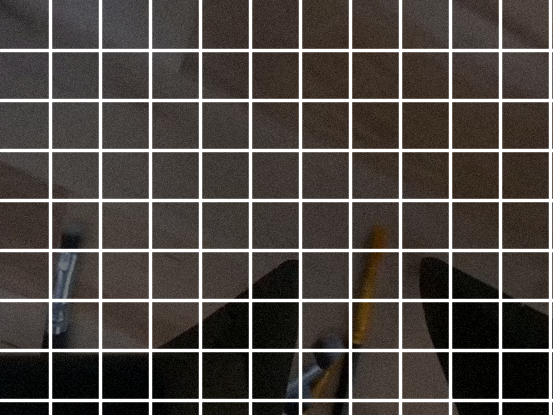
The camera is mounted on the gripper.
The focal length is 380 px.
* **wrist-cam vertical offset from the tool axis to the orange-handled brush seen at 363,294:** 1.1 centimetres down
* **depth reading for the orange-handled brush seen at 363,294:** 11.8 centimetres
